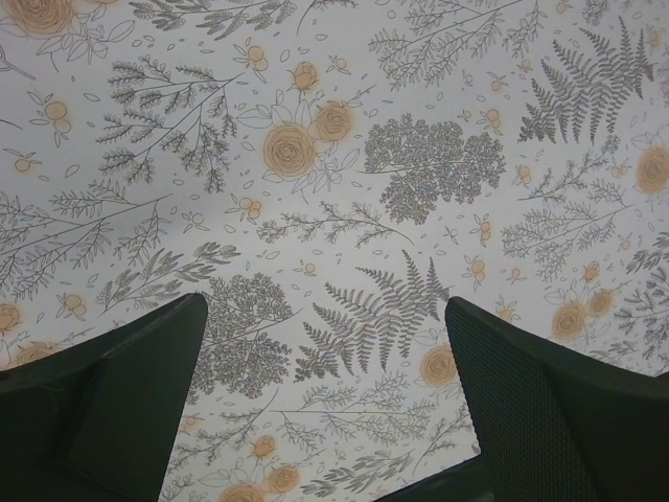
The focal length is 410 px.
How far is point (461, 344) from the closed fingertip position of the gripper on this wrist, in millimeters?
49

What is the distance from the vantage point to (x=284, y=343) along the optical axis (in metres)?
0.34

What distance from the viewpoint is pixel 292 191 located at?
1.042 ft

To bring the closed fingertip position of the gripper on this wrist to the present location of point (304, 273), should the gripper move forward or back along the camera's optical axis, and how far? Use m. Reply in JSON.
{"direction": "forward", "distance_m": 0.183}

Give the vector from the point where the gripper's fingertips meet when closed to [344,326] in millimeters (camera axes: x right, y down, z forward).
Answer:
(17, 43, 201)

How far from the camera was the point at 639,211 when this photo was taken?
1.341 ft

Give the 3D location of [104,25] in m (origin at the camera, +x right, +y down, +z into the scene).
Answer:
(-0.146, -0.150, 0.266)

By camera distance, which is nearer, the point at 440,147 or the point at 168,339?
the point at 168,339

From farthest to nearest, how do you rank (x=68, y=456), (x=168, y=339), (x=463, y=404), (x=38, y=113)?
(x=463, y=404), (x=38, y=113), (x=168, y=339), (x=68, y=456)

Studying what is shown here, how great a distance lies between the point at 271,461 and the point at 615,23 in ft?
1.62

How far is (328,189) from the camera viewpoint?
324mm

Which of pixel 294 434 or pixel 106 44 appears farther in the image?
pixel 294 434

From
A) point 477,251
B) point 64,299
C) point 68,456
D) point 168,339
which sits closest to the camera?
point 68,456

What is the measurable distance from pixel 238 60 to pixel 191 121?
0.06 meters

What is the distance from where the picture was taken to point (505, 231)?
0.37 meters

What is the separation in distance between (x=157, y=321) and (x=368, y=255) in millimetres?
246

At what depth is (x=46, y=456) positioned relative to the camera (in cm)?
6.7

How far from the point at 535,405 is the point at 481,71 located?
32.4 centimetres

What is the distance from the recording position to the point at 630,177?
1.307 ft

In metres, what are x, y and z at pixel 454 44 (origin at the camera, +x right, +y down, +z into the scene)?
(0.103, -0.169, 0.328)

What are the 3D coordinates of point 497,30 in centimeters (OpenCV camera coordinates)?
(14.1, -18.5, 33.5)

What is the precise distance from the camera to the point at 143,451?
102 millimetres

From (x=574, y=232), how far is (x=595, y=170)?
61 millimetres

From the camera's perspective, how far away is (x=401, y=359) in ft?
1.22

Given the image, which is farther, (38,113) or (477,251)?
(477,251)

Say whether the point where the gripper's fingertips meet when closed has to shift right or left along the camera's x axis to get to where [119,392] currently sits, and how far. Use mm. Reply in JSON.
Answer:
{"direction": "left", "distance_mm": 45}

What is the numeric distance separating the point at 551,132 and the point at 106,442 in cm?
40.4
